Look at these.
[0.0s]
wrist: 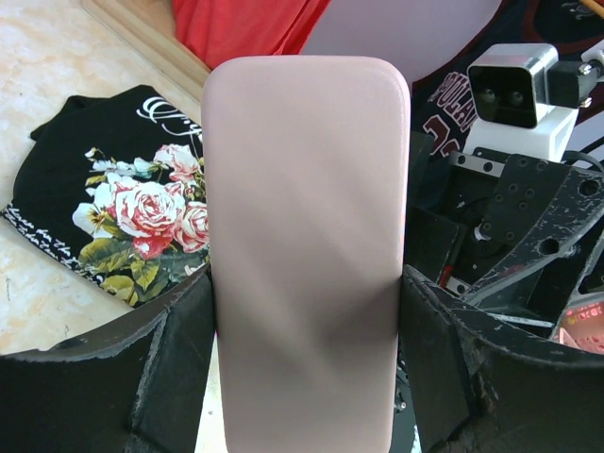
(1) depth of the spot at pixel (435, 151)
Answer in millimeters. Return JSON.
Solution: {"estimate_mm": 546}
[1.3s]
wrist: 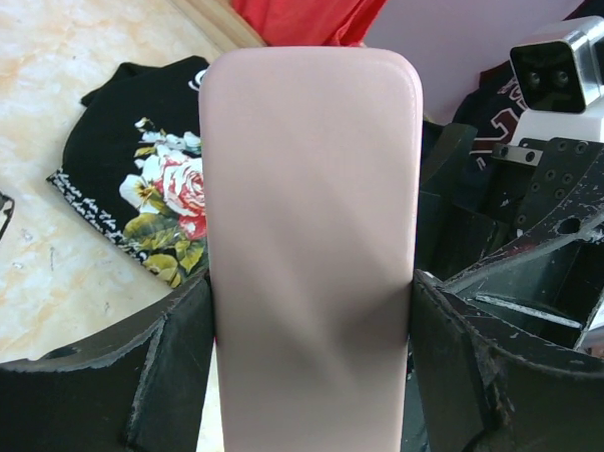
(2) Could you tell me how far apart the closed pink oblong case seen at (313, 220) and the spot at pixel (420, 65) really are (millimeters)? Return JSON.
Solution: {"estimate_mm": 684}
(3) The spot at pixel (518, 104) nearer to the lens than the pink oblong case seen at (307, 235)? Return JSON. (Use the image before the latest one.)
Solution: {"estimate": false}
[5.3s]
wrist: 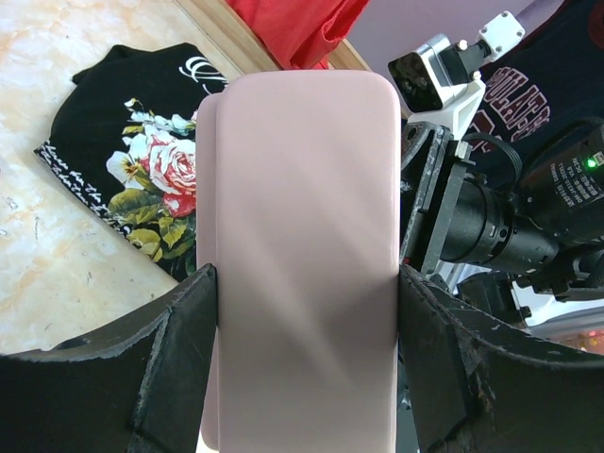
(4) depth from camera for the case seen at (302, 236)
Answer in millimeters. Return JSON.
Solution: {"estimate_mm": 136}
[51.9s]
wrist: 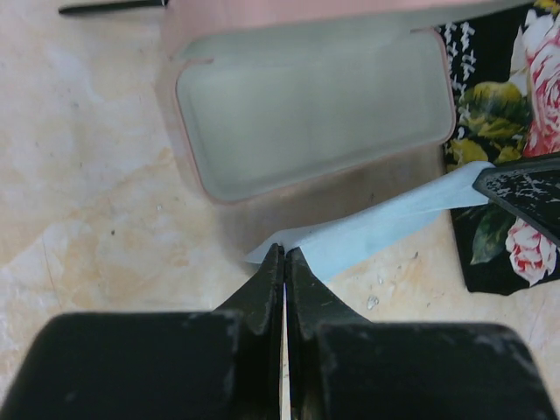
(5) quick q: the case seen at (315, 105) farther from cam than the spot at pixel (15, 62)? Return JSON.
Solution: {"estimate": true}
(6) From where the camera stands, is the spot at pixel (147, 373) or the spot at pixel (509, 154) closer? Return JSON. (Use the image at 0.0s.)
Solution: {"estimate": "spot at pixel (147, 373)"}
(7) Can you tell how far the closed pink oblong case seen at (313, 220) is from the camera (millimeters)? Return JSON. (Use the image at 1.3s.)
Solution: {"estimate_mm": 122}
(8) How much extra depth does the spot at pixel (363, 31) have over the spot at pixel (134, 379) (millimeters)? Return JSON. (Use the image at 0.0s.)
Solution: {"estimate_mm": 615}
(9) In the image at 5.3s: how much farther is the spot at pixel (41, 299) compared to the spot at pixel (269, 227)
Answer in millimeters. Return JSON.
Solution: {"estimate_mm": 140}
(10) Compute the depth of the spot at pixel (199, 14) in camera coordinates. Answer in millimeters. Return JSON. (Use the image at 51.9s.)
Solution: {"estimate_mm": 92}
